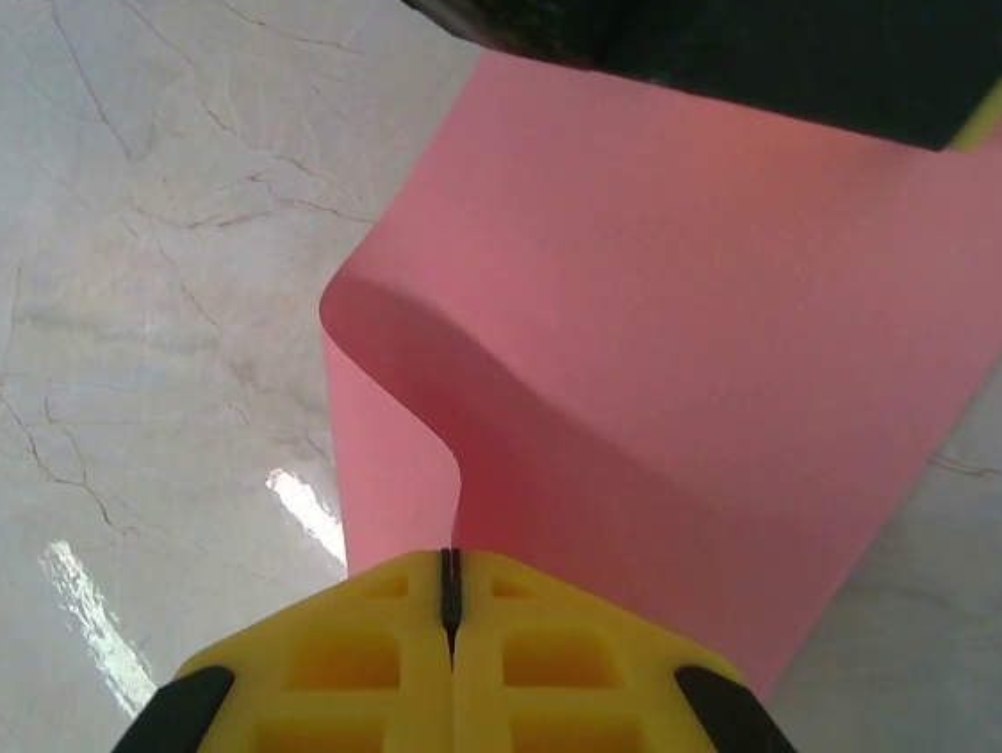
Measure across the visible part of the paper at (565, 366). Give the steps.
True span: about 10.4 cm
Edge pixels: (325, 338), (960, 413)
Span in pixels = sqrt((960 - 325)^2 + (413 - 338)^2) = 639 px
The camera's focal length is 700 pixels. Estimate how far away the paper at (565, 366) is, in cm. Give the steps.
Distance = focal length * true span / span in pixels = 700 * 10.4 / 639 = 11.4 cm
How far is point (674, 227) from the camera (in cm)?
11.4
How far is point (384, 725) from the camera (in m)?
0.057
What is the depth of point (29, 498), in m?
0.165
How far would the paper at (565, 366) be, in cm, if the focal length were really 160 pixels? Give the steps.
Distance = focal length * true span / span in pixels = 160 * 10.4 / 639 = 2.6 cm
